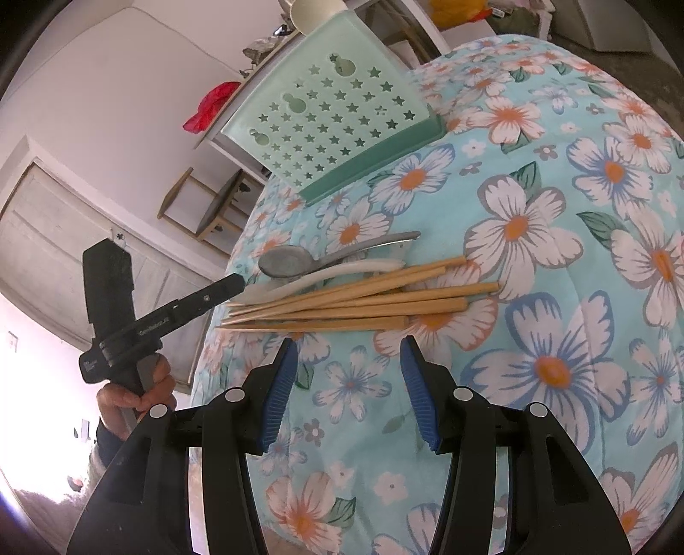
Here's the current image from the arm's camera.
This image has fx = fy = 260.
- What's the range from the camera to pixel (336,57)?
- It's 0.150 m away.
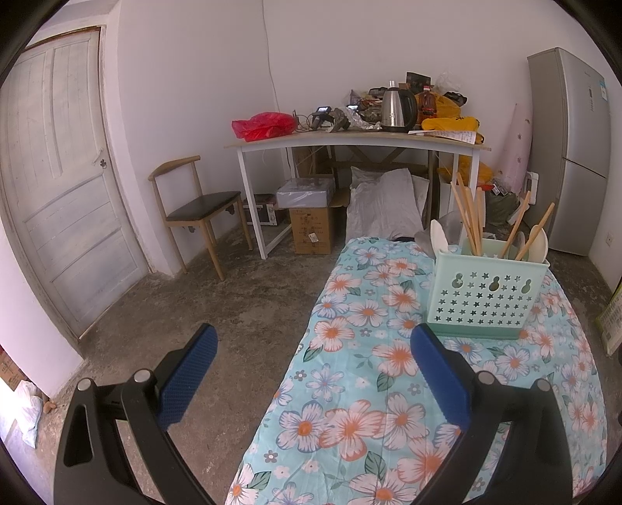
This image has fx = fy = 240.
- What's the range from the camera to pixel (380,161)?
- It's 1.740 m away.
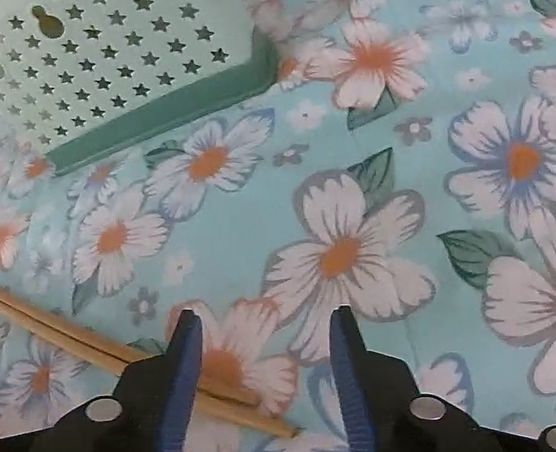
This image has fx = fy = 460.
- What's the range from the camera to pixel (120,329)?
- It's 0.201 m away.
